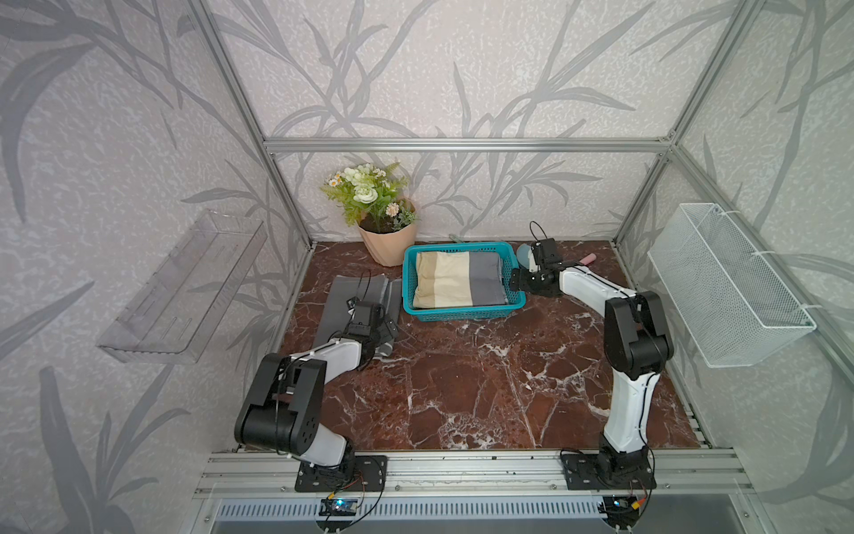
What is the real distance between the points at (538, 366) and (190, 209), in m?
0.94
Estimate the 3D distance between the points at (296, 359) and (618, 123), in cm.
101.0
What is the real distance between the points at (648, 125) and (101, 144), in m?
1.23
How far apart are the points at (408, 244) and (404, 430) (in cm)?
55.3
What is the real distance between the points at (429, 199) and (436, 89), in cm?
36.4
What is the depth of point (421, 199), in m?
1.14
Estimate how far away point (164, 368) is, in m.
0.66
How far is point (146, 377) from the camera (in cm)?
62.2
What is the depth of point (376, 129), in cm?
94.8
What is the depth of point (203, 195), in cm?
76.2
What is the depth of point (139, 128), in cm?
60.3
